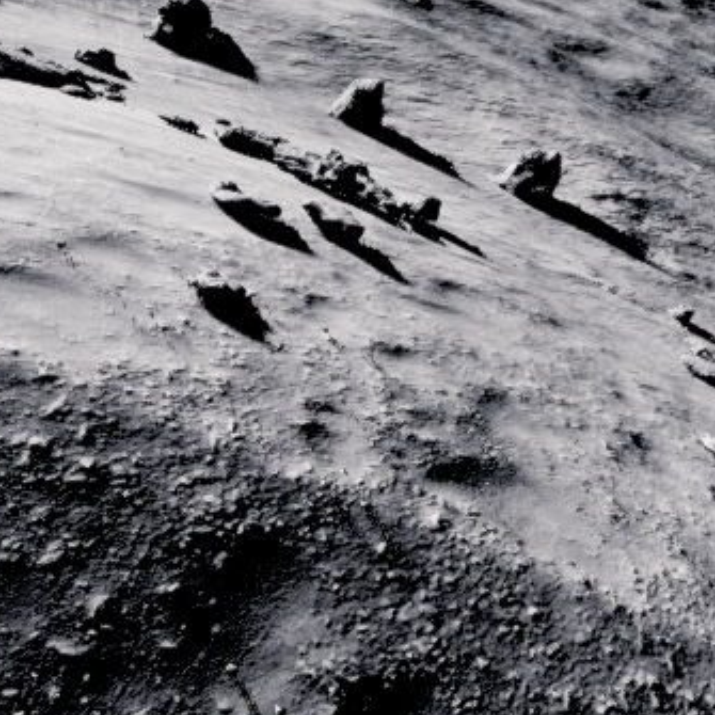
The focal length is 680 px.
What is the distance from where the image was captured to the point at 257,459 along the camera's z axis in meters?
4.31

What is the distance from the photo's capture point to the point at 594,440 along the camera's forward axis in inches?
295

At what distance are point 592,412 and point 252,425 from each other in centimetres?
507

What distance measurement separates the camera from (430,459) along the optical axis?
17.6 ft

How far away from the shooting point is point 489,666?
3.93m

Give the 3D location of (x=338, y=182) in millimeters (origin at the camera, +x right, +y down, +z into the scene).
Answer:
(-458, -3599, 14894)

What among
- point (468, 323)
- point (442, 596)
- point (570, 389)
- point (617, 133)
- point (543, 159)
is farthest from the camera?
point (617, 133)

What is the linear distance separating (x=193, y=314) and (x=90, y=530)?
2.65 meters

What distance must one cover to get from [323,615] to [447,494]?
1629 millimetres

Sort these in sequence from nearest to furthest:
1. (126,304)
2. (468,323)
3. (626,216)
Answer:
1. (126,304)
2. (468,323)
3. (626,216)

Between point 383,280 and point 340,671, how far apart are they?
21.8 ft

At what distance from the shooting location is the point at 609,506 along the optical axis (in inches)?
242

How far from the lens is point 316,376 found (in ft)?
18.9

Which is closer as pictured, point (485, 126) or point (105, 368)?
point (105, 368)

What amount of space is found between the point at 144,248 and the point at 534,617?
488cm

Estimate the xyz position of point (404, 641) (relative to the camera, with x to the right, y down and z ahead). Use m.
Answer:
(0.27, 1.64, 3.80)

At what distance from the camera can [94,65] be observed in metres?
26.6

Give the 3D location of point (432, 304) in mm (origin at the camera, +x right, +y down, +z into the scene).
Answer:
(984, -681, 9523)

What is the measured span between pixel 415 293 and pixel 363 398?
161 inches

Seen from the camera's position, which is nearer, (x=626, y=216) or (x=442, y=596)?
(x=442, y=596)

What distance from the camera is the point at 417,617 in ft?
13.0

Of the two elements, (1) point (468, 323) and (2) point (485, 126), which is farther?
(2) point (485, 126)

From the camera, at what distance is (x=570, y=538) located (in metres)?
5.28
